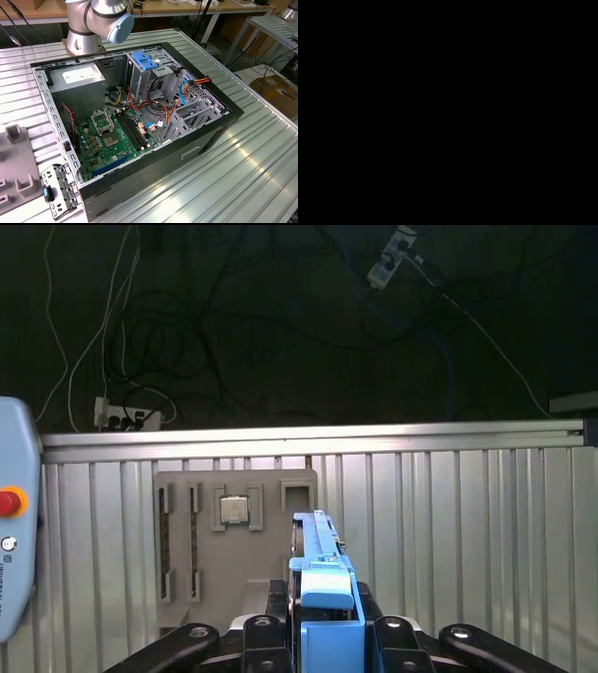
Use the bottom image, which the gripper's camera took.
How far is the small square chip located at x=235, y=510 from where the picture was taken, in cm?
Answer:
45.6 cm
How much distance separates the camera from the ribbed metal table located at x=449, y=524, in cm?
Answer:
49.1 cm
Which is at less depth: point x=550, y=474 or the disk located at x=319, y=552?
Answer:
the disk located at x=319, y=552
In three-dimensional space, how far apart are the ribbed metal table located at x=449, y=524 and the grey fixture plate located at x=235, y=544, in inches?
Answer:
11.1 in
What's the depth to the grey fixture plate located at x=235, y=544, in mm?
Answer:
467 mm
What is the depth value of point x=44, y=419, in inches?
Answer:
50.2 in
